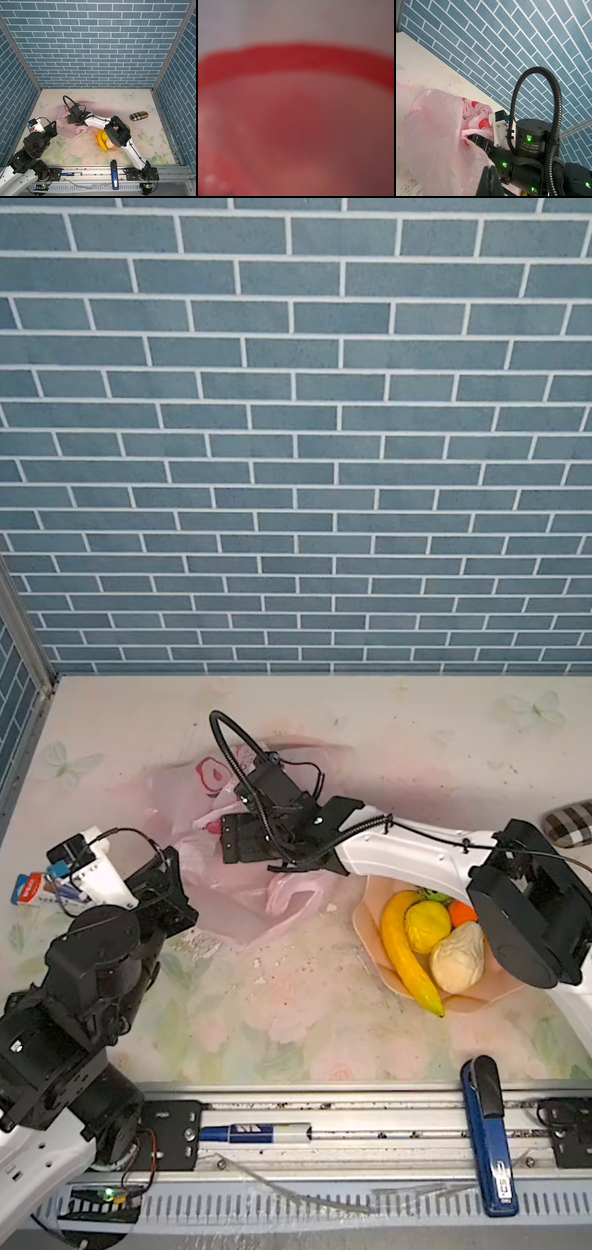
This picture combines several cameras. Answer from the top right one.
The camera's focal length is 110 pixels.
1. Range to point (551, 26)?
Close to 49.1 cm.
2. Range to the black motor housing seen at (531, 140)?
Close to 16.7 cm.
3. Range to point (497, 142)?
Close to 22.9 cm.
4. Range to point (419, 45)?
Close to 50.8 cm.
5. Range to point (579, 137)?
Close to 82.1 cm.
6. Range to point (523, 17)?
Close to 47.6 cm.
